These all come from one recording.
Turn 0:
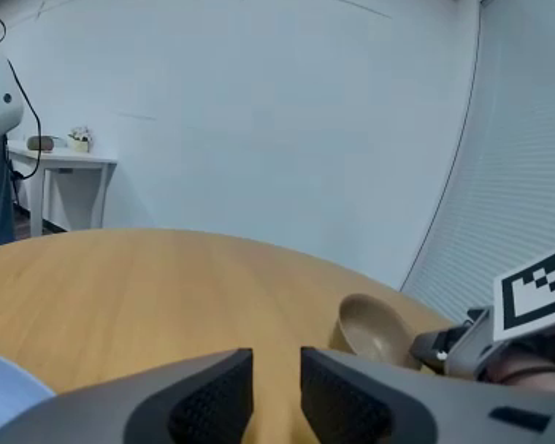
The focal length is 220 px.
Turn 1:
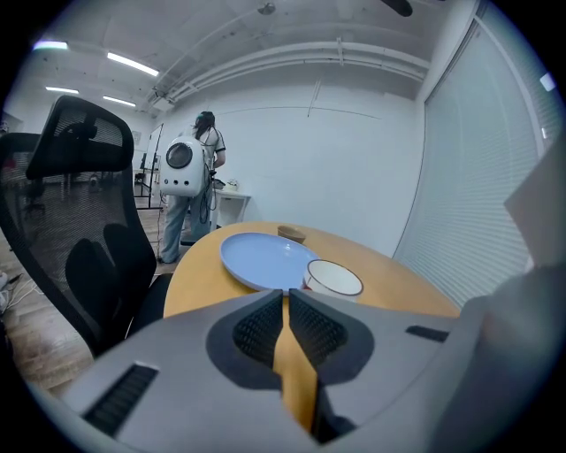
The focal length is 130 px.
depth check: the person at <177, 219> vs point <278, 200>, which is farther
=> Point <278, 200>
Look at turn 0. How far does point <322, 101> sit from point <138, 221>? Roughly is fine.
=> 131 cm
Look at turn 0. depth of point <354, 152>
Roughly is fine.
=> 114 cm
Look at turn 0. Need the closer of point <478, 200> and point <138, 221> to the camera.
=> Point <478, 200>
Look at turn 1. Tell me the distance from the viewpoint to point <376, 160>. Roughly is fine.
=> 120 cm
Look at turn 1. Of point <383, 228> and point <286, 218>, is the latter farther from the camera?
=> Yes
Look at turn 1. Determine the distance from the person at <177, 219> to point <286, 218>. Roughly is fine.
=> 119 cm
